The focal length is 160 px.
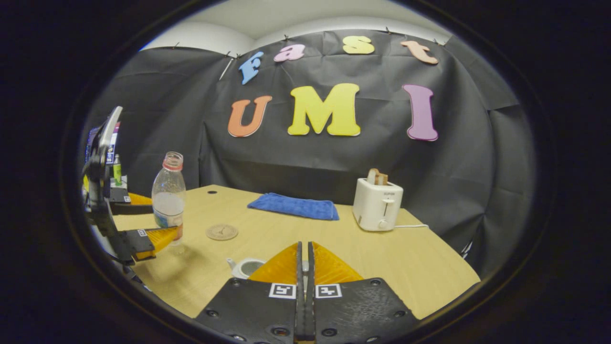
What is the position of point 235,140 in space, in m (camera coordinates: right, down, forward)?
(-0.453, -0.255, 0.849)

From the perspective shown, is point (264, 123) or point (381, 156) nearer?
point (381, 156)

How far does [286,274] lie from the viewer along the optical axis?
81mm

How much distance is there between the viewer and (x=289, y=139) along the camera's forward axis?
0.736 m

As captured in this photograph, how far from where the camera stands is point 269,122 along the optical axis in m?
0.775

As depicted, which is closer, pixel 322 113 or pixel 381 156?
pixel 381 156

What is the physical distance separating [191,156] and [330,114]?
1.048 m

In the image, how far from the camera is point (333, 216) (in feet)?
1.780

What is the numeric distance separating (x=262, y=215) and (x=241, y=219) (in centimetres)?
8.1

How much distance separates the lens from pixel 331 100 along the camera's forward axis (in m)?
0.641

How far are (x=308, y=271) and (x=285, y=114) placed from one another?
801 mm

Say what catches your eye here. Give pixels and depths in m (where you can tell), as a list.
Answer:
- bottle [168, 198]
- white toaster [378, 205]: 0.406 m
- screen [110, 155]
- round coaster [222, 231]: 0.349 m
- blue cloth [292, 206]: 0.587 m
- wooden table [382, 268]: 0.240 m

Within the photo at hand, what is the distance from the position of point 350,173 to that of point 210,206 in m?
0.623

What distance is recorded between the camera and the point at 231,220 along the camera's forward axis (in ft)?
1.439

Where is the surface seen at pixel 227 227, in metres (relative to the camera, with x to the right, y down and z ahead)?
(-0.237, 0.174, 0.383)

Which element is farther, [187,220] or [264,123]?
[264,123]

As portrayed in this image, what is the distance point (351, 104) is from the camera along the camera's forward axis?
23.88 inches

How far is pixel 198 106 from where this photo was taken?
0.876 metres
